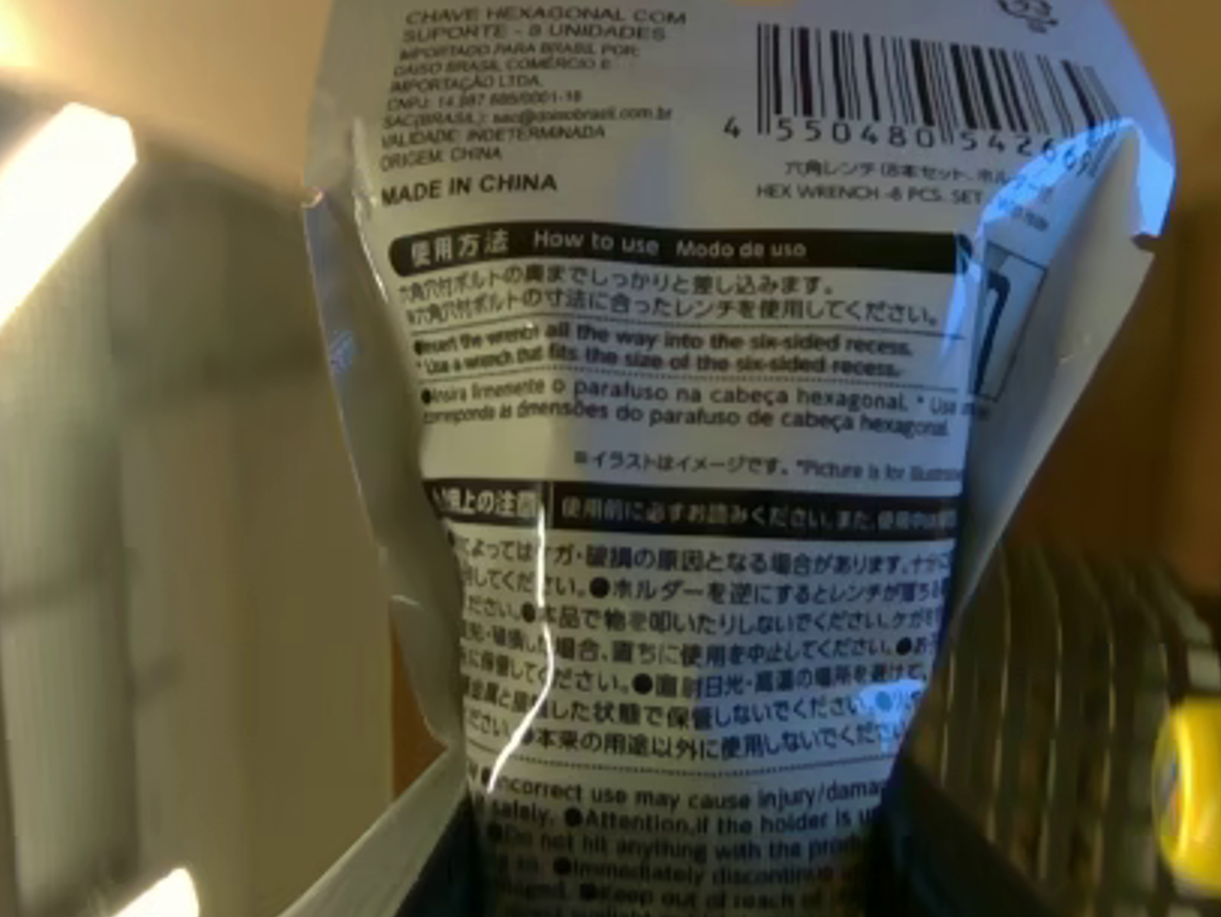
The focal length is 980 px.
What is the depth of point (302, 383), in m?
2.62
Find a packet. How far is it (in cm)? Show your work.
Position in the image: (732, 260)
Edge pixels: (331, 365), (1007, 510)
Apparent size = sqrt((1007 - 331)**2 + (510 - 365)**2) = 691 px
True size ~ 5.8 cm
Depth = focal length * true size / apparent size = 980 * 5.8 / 691 = 8.2 cm
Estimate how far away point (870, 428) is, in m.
0.07
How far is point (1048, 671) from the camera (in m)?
0.43
